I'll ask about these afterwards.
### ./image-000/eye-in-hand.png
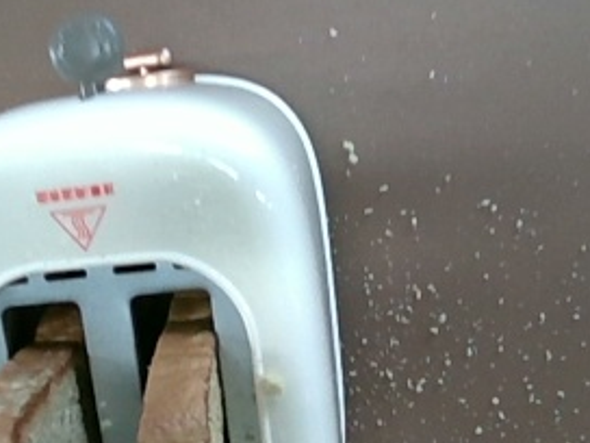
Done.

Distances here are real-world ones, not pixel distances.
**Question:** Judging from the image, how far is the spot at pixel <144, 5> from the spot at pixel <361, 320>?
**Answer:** ~187 millimetres

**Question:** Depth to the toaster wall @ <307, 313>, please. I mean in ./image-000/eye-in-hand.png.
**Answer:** ~263 millimetres

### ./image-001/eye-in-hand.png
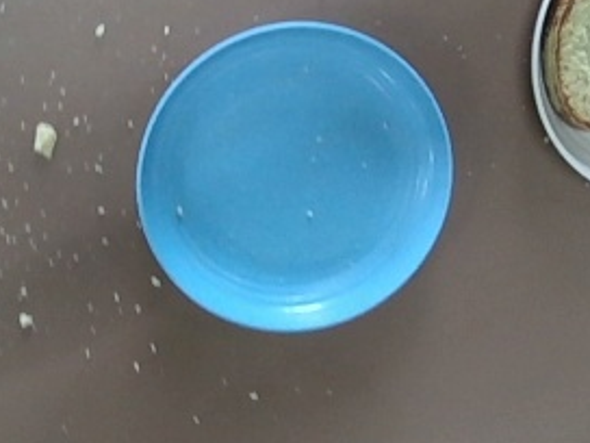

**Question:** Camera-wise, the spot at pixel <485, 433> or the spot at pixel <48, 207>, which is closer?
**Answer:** The spot at pixel <48, 207>

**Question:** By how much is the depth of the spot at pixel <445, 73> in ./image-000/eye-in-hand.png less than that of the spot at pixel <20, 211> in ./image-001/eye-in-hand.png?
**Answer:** 121 millimetres

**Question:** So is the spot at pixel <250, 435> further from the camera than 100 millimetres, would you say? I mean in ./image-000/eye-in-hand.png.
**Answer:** Yep

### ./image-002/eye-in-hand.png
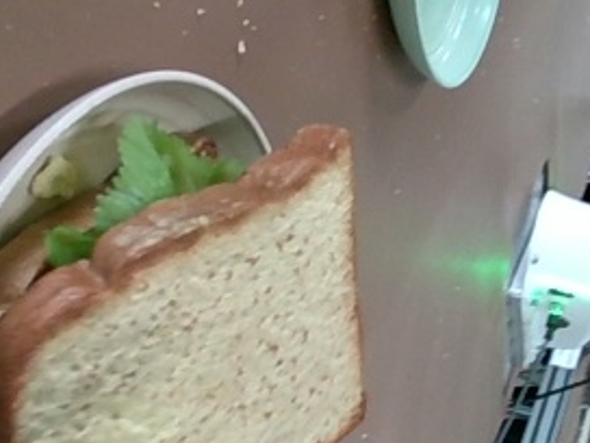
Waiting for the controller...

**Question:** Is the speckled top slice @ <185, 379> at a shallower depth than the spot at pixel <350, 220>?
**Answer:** Yep

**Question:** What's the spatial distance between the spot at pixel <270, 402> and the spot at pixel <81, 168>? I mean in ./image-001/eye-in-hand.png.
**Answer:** ~210 millimetres

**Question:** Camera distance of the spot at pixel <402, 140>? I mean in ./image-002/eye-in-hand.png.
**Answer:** ~554 millimetres

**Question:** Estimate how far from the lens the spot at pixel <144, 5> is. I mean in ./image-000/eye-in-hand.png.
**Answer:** ~398 millimetres

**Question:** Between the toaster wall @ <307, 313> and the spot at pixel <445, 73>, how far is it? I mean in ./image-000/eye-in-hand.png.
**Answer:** ~183 millimetres

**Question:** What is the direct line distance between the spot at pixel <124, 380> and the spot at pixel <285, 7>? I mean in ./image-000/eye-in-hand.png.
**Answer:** ~207 millimetres

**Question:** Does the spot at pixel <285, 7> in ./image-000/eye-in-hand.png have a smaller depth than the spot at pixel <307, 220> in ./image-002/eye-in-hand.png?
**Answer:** Nope

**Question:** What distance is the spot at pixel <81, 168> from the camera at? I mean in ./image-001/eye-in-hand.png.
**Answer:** ~520 millimetres

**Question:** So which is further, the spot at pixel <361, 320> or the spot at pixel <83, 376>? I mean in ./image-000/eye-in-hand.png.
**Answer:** The spot at pixel <361, 320>

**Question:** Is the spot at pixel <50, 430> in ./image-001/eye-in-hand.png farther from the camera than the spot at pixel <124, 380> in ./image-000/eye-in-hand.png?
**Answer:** Yep

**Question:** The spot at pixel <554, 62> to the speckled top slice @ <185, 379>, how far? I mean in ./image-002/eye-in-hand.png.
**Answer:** ~868 millimetres

